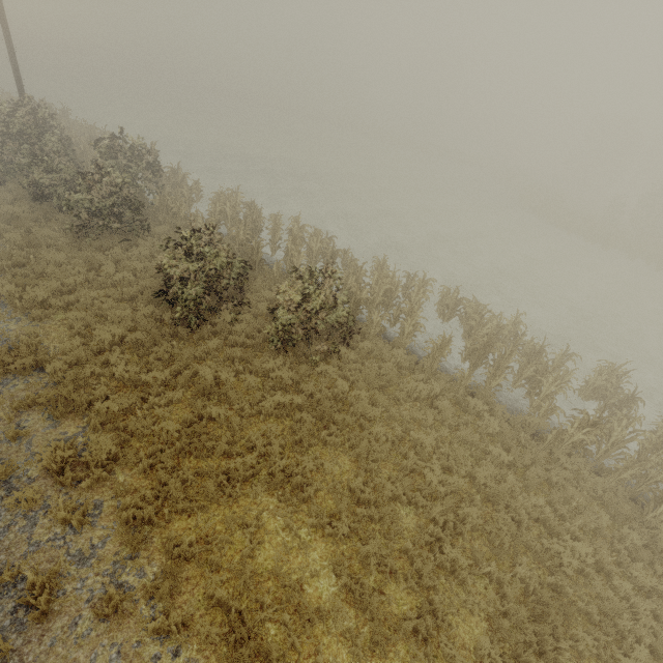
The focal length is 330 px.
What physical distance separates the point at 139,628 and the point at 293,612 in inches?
93.1

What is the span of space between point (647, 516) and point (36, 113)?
2948 cm

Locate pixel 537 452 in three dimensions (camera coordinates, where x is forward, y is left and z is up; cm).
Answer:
(894, -554, -325)

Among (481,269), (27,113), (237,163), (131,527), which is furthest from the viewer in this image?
(237,163)

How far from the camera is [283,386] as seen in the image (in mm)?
9359

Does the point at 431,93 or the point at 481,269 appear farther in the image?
the point at 431,93

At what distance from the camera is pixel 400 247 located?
21219 mm

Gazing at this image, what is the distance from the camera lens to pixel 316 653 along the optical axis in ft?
17.4

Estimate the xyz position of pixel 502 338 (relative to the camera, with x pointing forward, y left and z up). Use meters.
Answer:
(13.45, -6.95, -0.27)

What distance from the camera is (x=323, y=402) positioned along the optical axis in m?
8.53

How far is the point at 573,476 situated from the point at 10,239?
64.5ft

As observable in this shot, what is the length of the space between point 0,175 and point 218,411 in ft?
60.6

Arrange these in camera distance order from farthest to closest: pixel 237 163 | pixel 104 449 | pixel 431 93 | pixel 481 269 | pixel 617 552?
pixel 431 93, pixel 237 163, pixel 481 269, pixel 617 552, pixel 104 449

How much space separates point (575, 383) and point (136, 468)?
15.0 metres

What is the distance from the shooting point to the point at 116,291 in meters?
11.1

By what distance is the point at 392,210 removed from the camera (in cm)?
2756

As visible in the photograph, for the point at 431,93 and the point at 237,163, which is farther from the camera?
the point at 431,93

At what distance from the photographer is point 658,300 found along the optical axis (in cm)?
2353

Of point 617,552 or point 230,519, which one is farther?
point 617,552

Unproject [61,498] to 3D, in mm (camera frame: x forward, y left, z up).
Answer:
(6117, 4980, -3087)

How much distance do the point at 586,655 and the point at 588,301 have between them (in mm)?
20051

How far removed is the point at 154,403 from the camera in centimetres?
815
